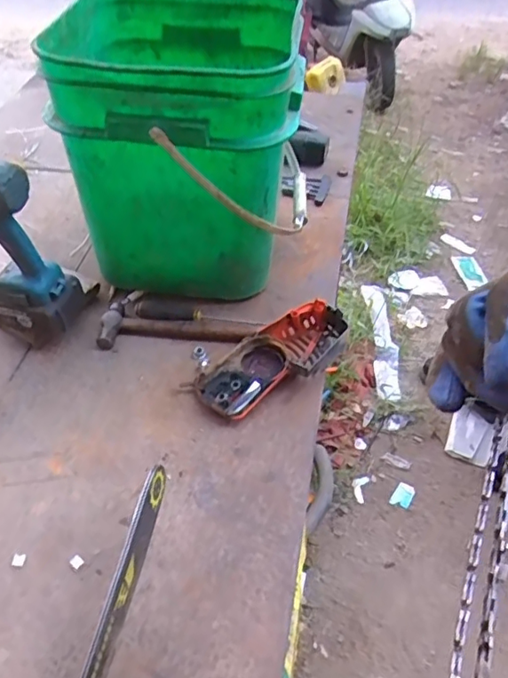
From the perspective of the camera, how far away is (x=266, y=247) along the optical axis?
808 millimetres

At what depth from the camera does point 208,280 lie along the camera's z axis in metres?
0.818

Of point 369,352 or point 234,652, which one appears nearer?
point 234,652

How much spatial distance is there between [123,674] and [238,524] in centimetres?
17.8

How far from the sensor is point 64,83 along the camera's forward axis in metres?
0.630

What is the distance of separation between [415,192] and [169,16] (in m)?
2.143

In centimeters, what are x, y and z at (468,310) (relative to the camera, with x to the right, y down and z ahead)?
(12.4, -1.7, 32.8)

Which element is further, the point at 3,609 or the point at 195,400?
the point at 195,400

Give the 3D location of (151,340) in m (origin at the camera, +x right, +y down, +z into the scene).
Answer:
(-0.147, 0.002, 0.802)

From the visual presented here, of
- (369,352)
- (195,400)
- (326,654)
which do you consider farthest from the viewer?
(369,352)

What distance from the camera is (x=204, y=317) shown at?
0.816 metres

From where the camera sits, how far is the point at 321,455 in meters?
1.434

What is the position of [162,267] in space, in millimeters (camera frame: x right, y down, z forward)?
(-131, -104, 805)

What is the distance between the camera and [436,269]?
2.311 m

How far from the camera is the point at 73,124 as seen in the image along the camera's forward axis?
669 millimetres

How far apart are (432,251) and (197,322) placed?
1.841 metres

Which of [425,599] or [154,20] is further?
[425,599]

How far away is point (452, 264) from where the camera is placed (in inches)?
92.89

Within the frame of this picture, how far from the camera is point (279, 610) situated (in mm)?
564

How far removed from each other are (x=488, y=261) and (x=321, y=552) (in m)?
1.509

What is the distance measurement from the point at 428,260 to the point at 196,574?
201.6 cm

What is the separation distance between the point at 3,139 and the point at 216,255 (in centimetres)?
69.6

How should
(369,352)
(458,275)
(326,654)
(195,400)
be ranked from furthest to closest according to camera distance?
(458,275)
(369,352)
(326,654)
(195,400)
